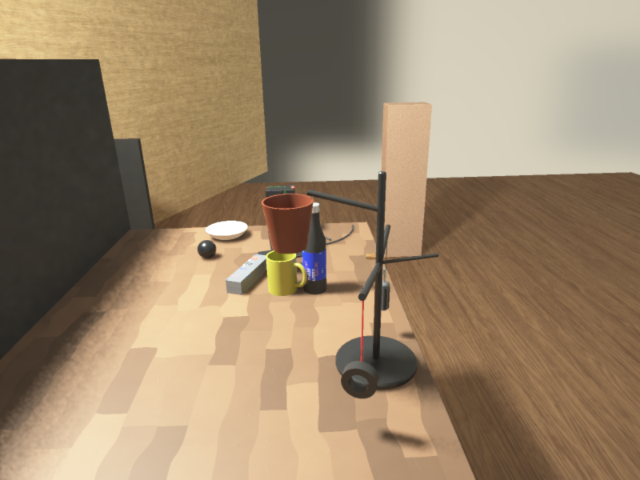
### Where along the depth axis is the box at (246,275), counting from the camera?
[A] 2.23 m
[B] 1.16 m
B

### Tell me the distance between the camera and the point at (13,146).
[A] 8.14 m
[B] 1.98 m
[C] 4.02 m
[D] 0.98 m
D

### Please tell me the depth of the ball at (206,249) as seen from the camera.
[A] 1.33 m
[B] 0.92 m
A

